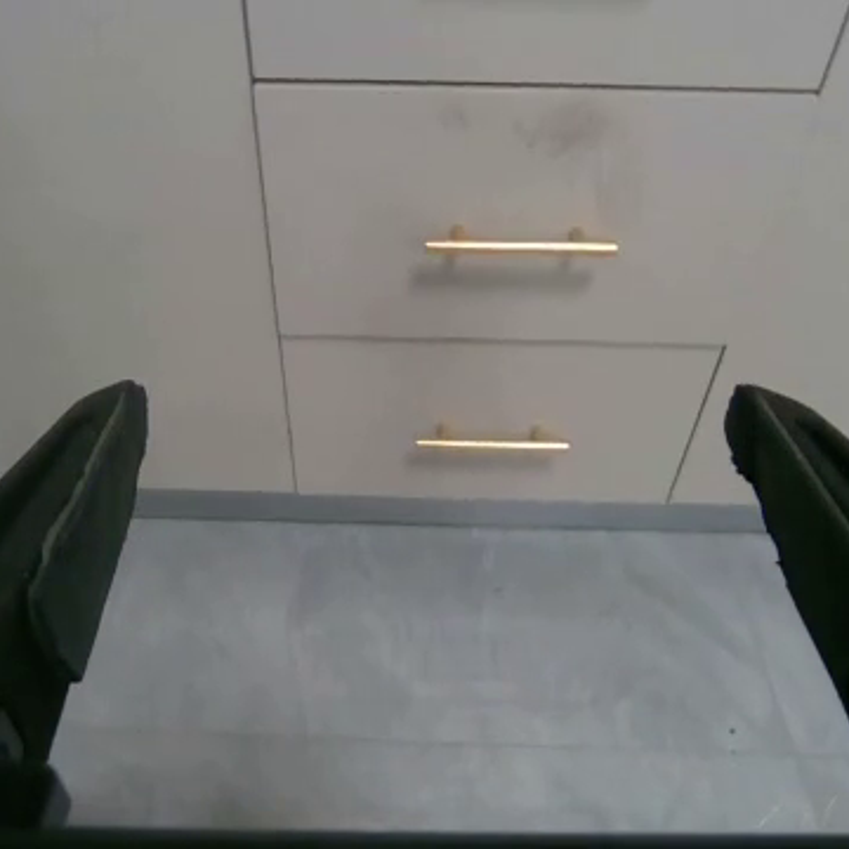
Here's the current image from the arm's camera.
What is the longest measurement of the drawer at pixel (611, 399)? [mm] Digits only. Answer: 387
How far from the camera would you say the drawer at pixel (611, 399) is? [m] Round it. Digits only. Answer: 0.72
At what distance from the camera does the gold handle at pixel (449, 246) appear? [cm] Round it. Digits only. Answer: 60
